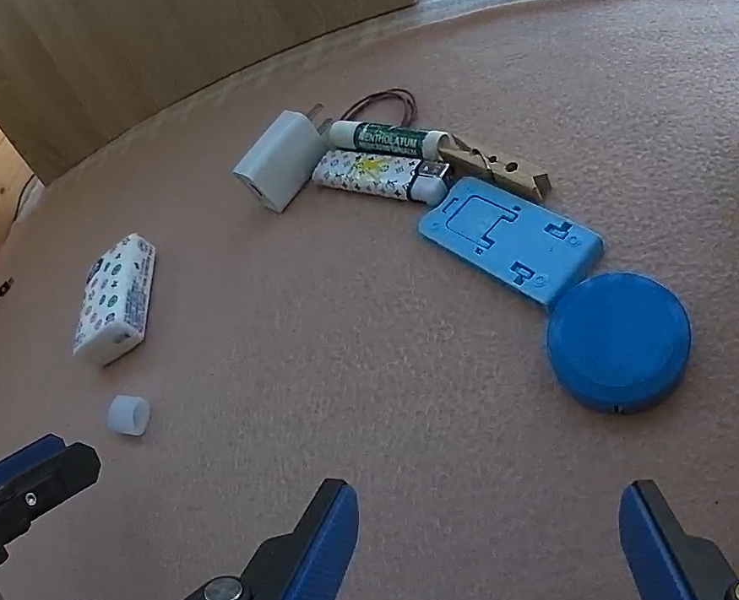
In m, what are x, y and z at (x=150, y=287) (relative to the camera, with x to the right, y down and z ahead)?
(-0.149, -0.011, 0.332)

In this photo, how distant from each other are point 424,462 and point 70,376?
0.294 metres

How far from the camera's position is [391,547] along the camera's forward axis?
173 millimetres

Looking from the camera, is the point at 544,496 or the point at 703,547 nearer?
the point at 703,547

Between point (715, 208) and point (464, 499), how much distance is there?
15.2 cm

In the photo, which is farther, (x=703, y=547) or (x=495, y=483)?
(x=495, y=483)

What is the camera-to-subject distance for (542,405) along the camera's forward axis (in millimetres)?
172

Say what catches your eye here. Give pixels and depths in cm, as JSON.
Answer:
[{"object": "patterned lighter", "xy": [371, 175], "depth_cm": 25.9}, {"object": "blue flat plate", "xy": [512, 244], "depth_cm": 20.3}, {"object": "lip balm tube", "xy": [388, 137], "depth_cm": 26.0}, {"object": "cap", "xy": [127, 417], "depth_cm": 26.6}, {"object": "wooden clothespin", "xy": [497, 168], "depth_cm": 22.1}, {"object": "white charger", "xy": [275, 159], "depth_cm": 27.6}]

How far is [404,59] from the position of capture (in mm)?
324

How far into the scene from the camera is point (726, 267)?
0.528 feet

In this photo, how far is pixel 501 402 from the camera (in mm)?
180

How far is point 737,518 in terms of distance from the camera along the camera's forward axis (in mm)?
121

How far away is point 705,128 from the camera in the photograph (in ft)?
0.637

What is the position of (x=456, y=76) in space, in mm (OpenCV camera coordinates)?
(46, -135, 289)

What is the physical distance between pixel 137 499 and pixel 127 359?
0.093m

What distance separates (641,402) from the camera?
0.483 ft

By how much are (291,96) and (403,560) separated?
32.1cm
